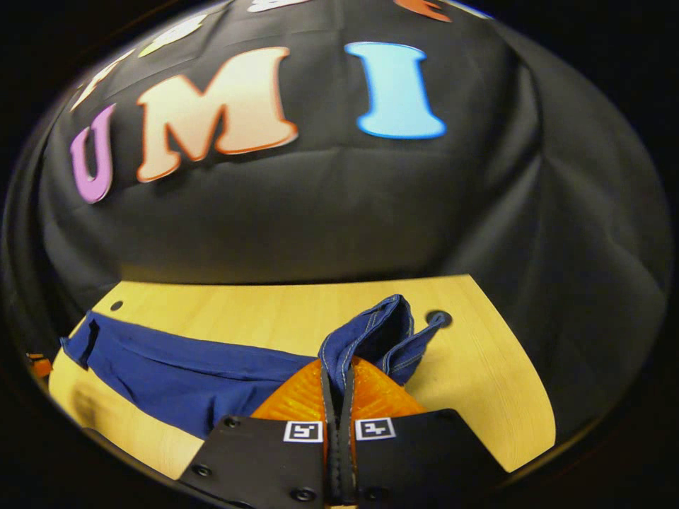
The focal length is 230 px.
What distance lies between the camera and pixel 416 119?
1.132 feet

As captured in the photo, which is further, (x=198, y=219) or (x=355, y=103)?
(x=198, y=219)

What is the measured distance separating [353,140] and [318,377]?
41.0 cm

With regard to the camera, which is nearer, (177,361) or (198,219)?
(177,361)

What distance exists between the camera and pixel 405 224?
464mm

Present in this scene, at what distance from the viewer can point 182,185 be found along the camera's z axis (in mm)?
375

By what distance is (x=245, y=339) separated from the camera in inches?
14.25

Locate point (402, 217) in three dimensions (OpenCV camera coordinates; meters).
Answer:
(0.130, -0.088, 0.454)

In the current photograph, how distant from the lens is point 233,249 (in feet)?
1.542

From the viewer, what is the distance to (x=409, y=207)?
1.456 feet

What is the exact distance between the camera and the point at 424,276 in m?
0.546

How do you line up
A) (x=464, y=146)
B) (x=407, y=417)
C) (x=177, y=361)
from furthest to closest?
1. (x=464, y=146)
2. (x=177, y=361)
3. (x=407, y=417)

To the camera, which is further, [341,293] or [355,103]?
[341,293]

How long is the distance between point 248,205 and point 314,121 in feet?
0.737

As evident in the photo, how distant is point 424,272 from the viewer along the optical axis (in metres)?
0.538

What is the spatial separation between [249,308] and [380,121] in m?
0.499

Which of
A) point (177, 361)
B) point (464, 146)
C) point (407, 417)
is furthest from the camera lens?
point (464, 146)

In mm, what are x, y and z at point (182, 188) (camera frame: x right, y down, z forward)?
(-332, -163, 379)

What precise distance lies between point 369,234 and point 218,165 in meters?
0.350

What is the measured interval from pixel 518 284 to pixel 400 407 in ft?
2.398

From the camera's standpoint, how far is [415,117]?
34.3 cm

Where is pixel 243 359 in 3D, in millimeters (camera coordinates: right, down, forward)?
(-156, 193, 308)

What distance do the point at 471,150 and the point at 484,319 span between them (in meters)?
0.397
